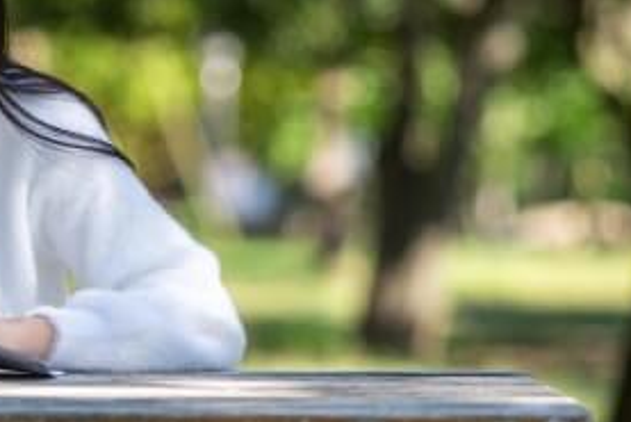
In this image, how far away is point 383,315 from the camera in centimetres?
3090

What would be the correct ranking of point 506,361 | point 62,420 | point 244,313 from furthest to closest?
point 244,313 → point 506,361 → point 62,420

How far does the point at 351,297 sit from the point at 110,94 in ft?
78.7

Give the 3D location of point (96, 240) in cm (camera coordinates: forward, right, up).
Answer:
(481, -28, -4)

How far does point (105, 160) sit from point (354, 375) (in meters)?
0.46

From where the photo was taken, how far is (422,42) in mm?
30549

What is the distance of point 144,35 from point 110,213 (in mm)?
26354

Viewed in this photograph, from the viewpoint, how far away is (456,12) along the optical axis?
2996cm

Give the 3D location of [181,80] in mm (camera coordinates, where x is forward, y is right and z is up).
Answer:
(67797, -2458, 2374)

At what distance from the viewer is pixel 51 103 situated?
4913 millimetres

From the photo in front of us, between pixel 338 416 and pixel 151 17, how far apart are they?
27.2 metres

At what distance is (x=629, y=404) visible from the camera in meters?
13.3

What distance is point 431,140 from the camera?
3140 cm

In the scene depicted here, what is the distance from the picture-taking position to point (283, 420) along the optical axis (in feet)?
12.3

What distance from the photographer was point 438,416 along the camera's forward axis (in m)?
3.77

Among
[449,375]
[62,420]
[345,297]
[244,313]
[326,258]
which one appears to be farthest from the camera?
[326,258]

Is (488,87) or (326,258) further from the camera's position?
(326,258)

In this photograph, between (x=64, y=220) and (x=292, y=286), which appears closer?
(x=64, y=220)

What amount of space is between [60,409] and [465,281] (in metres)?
51.1

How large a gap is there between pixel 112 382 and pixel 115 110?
217ft

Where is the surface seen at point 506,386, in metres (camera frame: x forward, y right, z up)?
(4.37, 0.23, -0.21)

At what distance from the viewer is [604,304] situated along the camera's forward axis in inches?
1799

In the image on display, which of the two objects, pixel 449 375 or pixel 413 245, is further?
pixel 413 245
